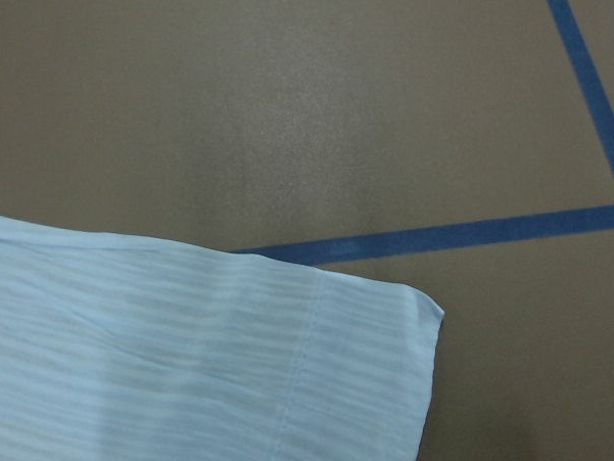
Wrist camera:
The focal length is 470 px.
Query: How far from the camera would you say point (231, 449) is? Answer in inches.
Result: roughly 6.4 inches
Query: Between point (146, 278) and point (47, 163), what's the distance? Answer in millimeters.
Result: roughly 73 millimeters
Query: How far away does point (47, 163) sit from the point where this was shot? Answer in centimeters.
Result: roughly 20.7 centimeters
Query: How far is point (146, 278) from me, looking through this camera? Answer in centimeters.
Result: roughly 18.6 centimeters
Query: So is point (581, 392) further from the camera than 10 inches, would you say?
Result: no
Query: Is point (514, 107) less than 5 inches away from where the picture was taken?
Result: no
